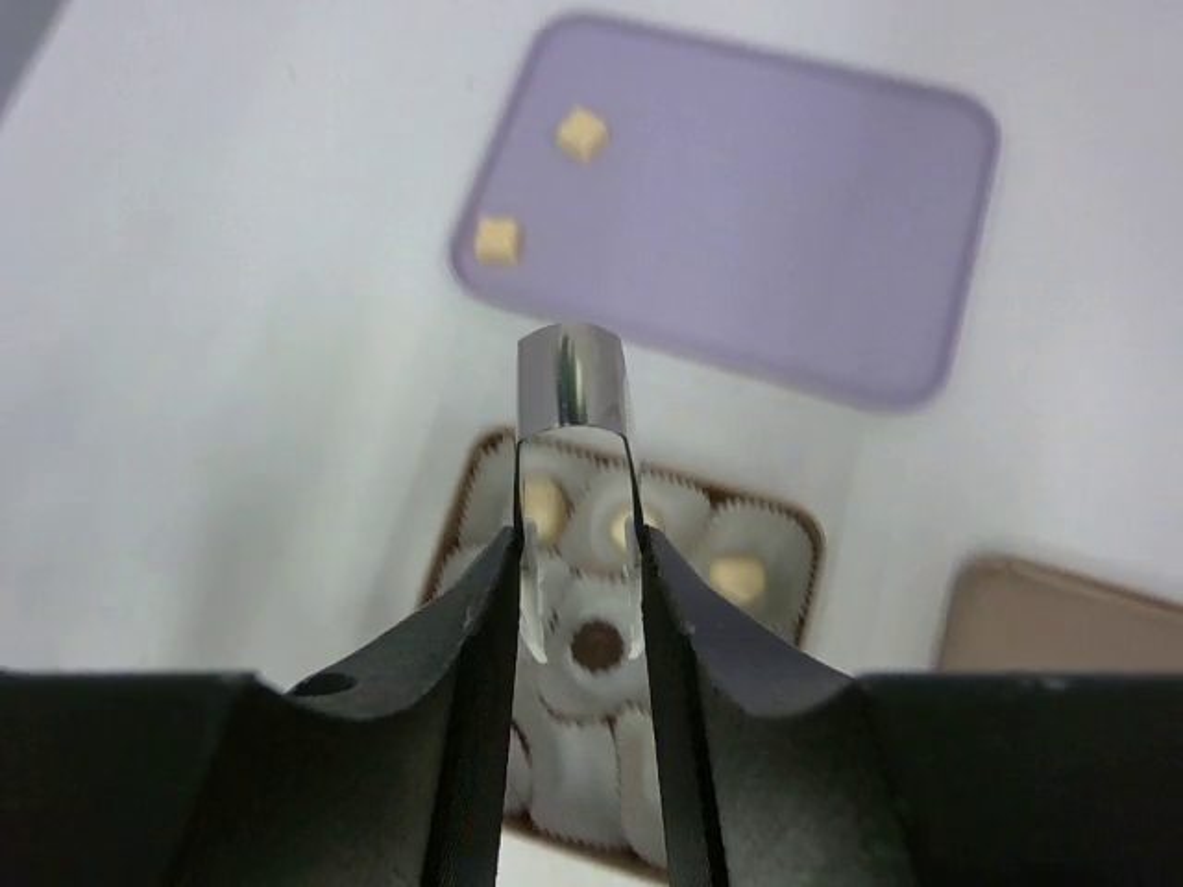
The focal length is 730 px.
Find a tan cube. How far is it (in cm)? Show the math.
Pixel: (581, 137)
Edges: (567, 155), (597, 117)
Size in the image = sqrt((597 - 567)^2 + (155 - 117)^2) = 48 px
Physical size: about 3.0 cm
Distance from the camera = focal length * physical size / size in the image = 730 * 3.0 / 48 = 45.6 cm
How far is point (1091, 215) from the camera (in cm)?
43.5
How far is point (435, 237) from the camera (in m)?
0.464
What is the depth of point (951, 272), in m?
0.430
